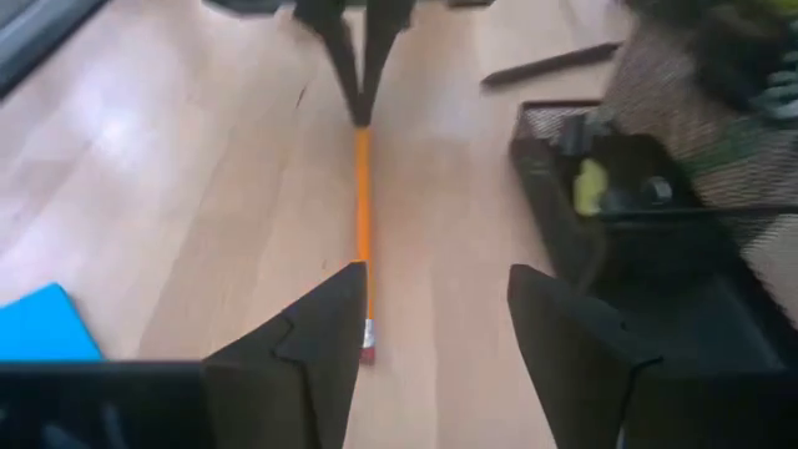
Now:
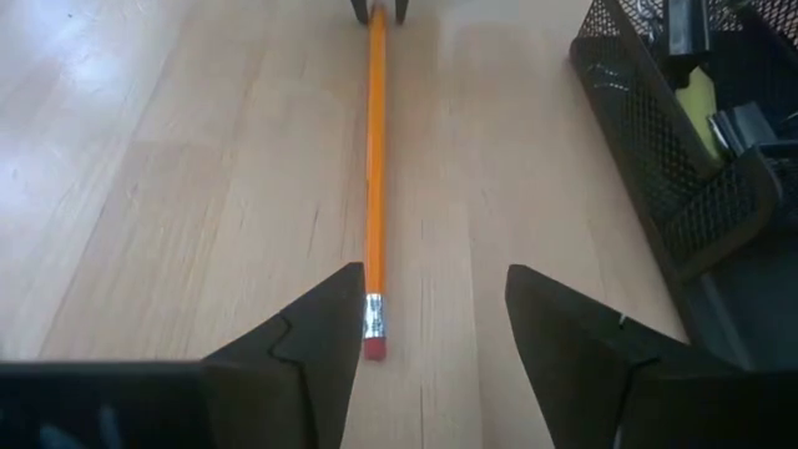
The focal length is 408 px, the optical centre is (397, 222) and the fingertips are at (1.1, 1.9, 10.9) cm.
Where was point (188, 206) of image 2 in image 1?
[237, 260]
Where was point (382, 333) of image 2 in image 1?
[372, 344]
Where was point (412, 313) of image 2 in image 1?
[393, 335]
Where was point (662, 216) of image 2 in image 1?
[566, 263]
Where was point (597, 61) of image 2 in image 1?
[528, 155]
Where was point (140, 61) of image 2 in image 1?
[198, 161]
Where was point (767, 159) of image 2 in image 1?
[602, 222]
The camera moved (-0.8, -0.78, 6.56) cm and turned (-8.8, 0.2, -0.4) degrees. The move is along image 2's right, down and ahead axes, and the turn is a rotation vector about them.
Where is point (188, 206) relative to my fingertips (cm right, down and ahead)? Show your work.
Same point in image 1: (237, 260)
Lens distortion: small
Without the rotation = (237, 260) rotated by (8.8, -0.2, 0.4) degrees = (236, 196)
Disparity in x = 236 - 188 = 48 px
Pixels from centre = 236 - 397 = -161 px
Depth = (focal length · move right - pixels from centre · move ahead) / disparity = (408 · (-0.8) - (-161) · 6.56) / 48 = (-326.4 - (-1056.16)) / 48 = 729.76 / 48 = 15.2 cm
Right of the camera = (x - centre x) · depth / focal length = (188 - 397) · 15.2 / 408 = -7.8 cm
Down from the camera = (y - centre y) · depth / focal length = (206 - 222) · 15.2 / 408 = -0.6 cm
From the fingertips = (right, down, depth) - fingertips = (-7.8, -0.6, 15.2) - (1.1, 1.9, 10.9) = (-8.9, -2.5, 4.3) cm
Between the fingers? no
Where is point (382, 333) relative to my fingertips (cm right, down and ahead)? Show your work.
Same point in image 1: (372, 344)
Lens distortion: small
Without the rotation = (372, 344) rotated by (8.8, -0.2, 0.4) degrees = (371, 278)
Disparity in y = 278 - 333 = -55 px
Pixels from centre = 278 - 222 = 56 px
Depth = (focal length · move down - pixels from centre · move ahead) / disparity = (408 · (-0.78) - 56 · 6.56) / (-55) = (-318.24 - 367.36) / (-55) = -685.6 / (-55) = 12.5 cm
Right of the camera = (x - centre x) · depth / focal length = (382 - 397) · 12.5 / 408 = -0.5 cm
Down from the camera = (y - centre y) · depth / focal length = (333 - 222) · 12.5 / 408 = 3.4 cm
From the fingertips = (right, down, depth) - fingertips = (-0.5, 3.4, 12.5) - (1.1, 1.9, 10.9) = (-1.6, 1.5, 1.6) cm
Between the fingers? no
